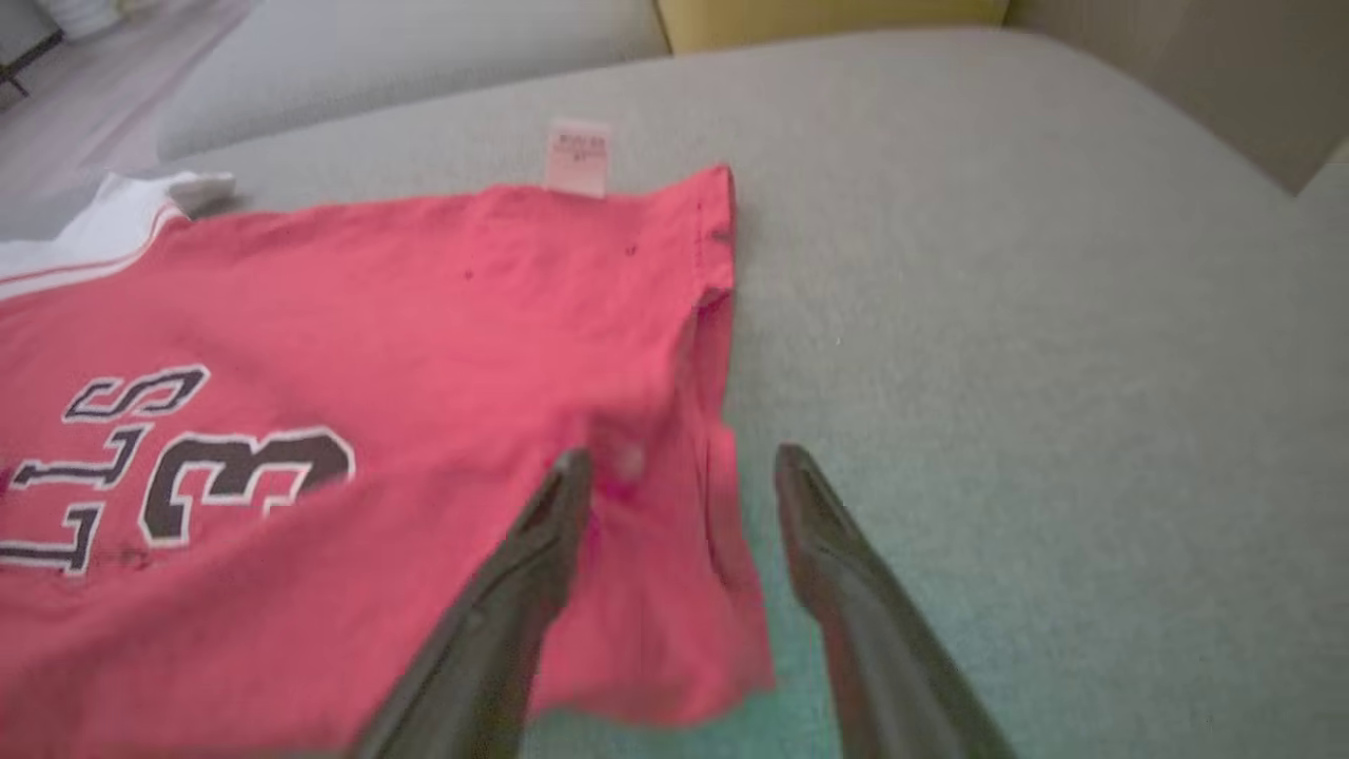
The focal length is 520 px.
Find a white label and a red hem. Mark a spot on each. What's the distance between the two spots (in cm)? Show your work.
White label: at (579, 157), depth ≈ 21.5 cm
Red hem: at (675, 317), depth ≈ 18.5 cm
Gap across the image ≈ 8.3 cm
Depth gap = 21.5 - 18.5 = 3.0 cm
Distance = √(gap across the image² + depth gap²) = √(8.3² + 3.0²) = 8.8 cm
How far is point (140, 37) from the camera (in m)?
2.023
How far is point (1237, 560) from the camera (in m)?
0.139
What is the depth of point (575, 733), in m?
0.139
